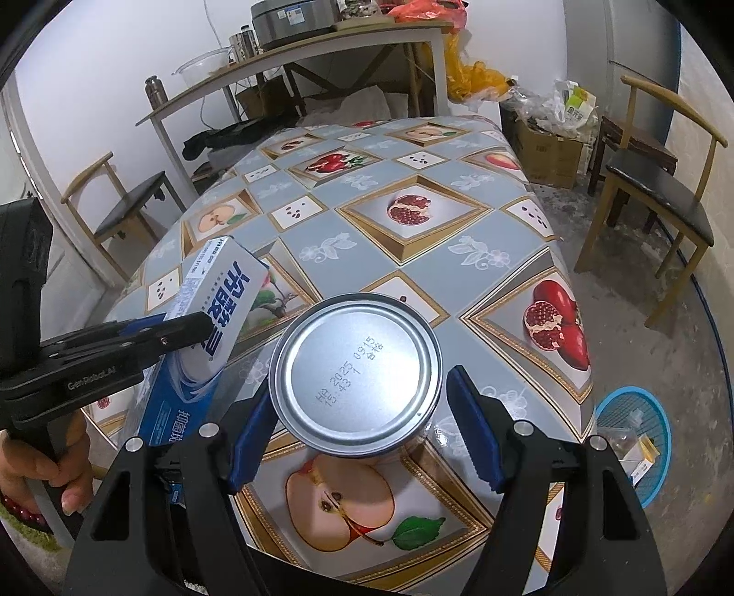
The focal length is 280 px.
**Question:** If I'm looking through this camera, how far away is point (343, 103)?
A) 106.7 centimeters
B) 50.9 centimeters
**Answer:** A)

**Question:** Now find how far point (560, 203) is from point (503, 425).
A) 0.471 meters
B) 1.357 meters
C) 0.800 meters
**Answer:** B)

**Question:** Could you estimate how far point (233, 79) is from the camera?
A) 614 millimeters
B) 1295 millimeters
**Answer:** A)

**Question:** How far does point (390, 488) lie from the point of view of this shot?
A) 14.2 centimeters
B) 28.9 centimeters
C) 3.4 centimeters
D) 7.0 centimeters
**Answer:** A)

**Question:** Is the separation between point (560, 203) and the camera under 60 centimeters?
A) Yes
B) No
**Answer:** B)

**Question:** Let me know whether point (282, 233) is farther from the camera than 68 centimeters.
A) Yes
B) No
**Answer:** B)

